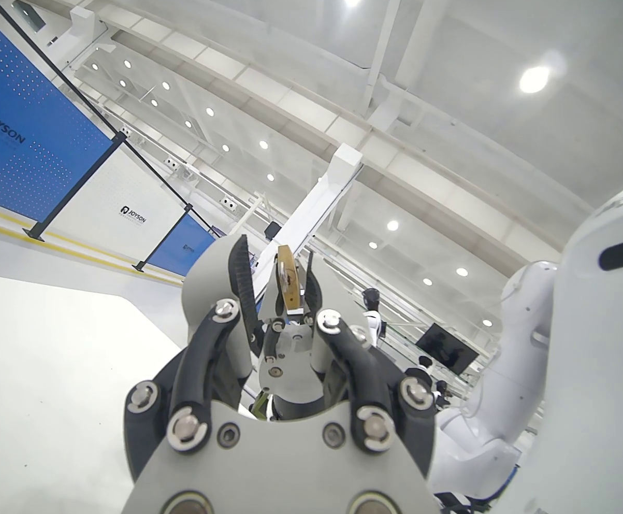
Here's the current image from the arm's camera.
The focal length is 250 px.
Question: Depth estimate for point (24, 269), please.
a) 1.32 meters
b) 1.88 meters
c) 2.68 meters
d) 0.93 meters
Answer: a

Question: Say the depth of point (74, 175).
a) 3.19 meters
b) 1.82 meters
Answer: b

Question: Could you figure out which of point (85, 443) and point (171, 252) is farther away?
a) point (171, 252)
b) point (85, 443)
Answer: a

Question: Camera distance of point (106, 238)?
a) 4.50 meters
b) 0.73 meters
c) 1.34 meters
d) 2.45 meters
Answer: d

Question: From where the camera is, is point (134, 179) the more distant one compared to point (50, 386)?
a) No
b) Yes
Answer: b

